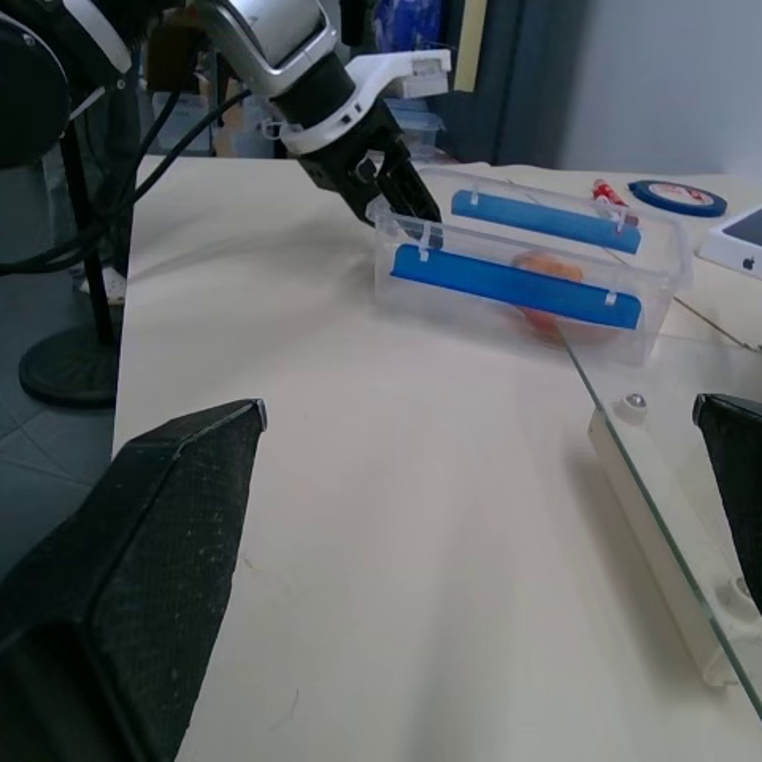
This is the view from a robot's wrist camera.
1. Could a parallel gripper set to 400 millimetres close around the container @ column 523, row 261? (Y/N)
Y
2. What's the camera's distance to the container @ column 523, row 261, in millimeters? Just the number.
363
